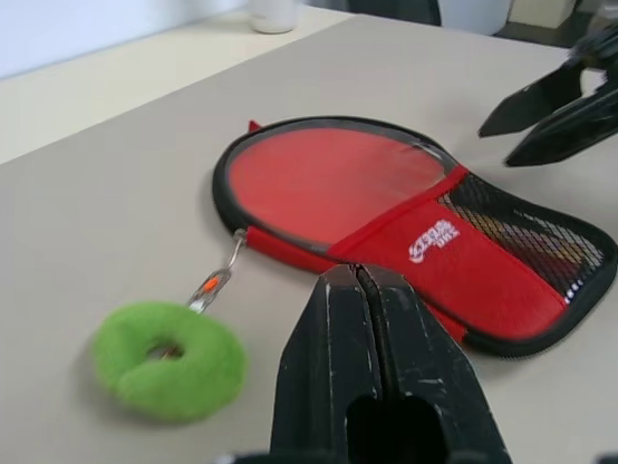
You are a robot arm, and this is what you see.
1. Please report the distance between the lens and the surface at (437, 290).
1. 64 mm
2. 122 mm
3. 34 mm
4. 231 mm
4.
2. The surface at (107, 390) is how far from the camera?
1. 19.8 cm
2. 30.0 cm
1.
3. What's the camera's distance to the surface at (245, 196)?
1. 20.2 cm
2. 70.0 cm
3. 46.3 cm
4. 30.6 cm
4.
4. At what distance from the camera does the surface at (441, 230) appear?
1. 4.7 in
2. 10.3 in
2.
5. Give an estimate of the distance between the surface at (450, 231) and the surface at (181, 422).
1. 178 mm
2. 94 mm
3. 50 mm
1.
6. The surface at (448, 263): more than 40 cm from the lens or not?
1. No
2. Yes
1.
